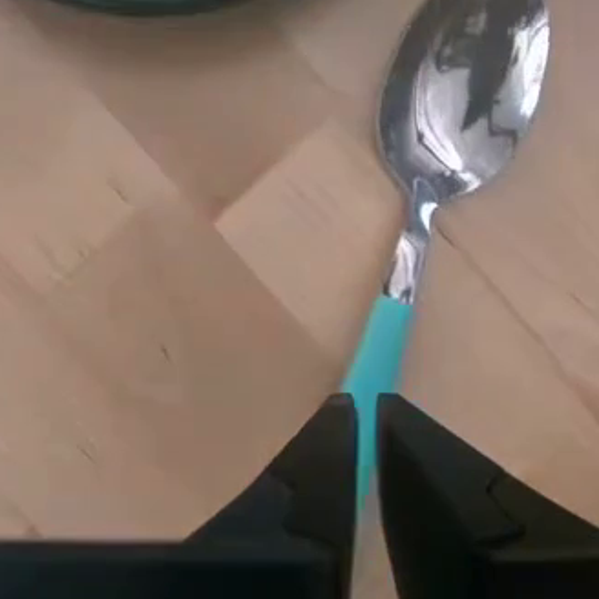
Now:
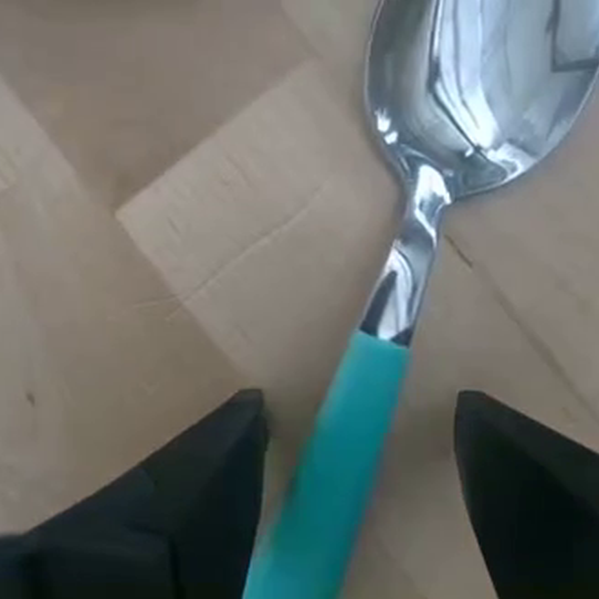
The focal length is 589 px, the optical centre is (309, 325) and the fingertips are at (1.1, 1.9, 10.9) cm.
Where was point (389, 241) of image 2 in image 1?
[399, 232]
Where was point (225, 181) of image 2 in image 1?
[286, 197]
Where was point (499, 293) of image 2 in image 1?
[474, 262]
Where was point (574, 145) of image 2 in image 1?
[527, 158]
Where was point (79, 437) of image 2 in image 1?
[200, 378]
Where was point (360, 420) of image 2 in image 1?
[383, 349]
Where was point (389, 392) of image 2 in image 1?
[401, 330]
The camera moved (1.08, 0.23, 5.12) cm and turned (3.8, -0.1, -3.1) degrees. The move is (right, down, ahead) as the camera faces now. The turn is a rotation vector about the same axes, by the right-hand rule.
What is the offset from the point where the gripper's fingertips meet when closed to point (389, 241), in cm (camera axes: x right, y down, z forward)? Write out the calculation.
Match in image 1: (399, 232)
Lens distortion: small
Corrected for the turn = (399, 232) rotated by (-3.8, 0.1, 3.1) degrees = (403, 277)
Shift in y = 277 − 241 = 36 px
Pixels from centre = 277 − 325 = -48 px
Depth = (focal length × move down − pixels from centre × move ahead) / shift = (589 × 0.23 − (-48) × 5.12) / 36 = (135.47 − (-245.76)) / 36 = 381.23 / 36 = 10.6 cm
Right of the camera = (x − centre x) × depth / focal length = (389 − 309) × 10.6 / 589 = 1.4 cm
Down from the camera = (y − centre y) × depth / focal length = (241 − 325) × 10.6 / 589 = -1.5 cm
From the fingertips = (right, down, depth) − fingertips = (1.4, -1.5, 10.6) − (1.1, 1.9, 10.9) = (0.3, -3.4, -0.3) cm
Would closing now pinch that exact spot? no
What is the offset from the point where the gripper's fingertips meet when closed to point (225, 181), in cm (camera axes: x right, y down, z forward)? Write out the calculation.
Match in image 1: (286, 197)
Lens distortion: small
Corrected for the turn = (286, 197) rotated by (-3.8, 0.1, 3.1) degrees = (293, 236)
Shift in x = 293 − 225 = 68 px
Pixels from centre = 293 − 309 = -16 px
Depth = (focal length × move right − pixels from centre × move ahead) / shift = (589 × 1.08 − (-16) × 5.12) / 68 = (636.12 − (-81.92)) / 68 = 718.04 / 68 = 10.6 cm
Right of the camera = (x − centre x) × depth / focal length = (225 − 309) × 10.6 / 589 = -1.5 cm
Down from the camera = (y − centre y) × depth / focal length = (181 − 325) × 10.6 / 589 = -2.6 cm
From the fingertips = (right, down, depth) − fingertips = (-1.5, -2.6, 10.6) − (1.1, 1.9, 10.9) = (-2.6, -4.5, -0.3) cm
Would closing now pinch that exact spot? no
